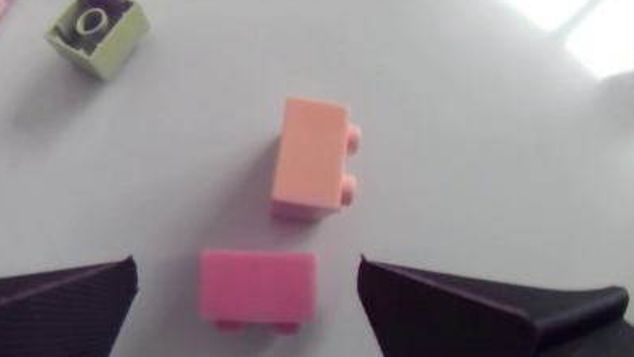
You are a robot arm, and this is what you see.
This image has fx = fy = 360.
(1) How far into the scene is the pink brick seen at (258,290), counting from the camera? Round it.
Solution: around 9 cm
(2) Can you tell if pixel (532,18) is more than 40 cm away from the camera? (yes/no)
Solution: no
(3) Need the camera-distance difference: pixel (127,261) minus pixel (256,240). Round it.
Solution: around -3 cm
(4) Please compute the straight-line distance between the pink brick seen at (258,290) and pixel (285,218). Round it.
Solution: around 4 cm
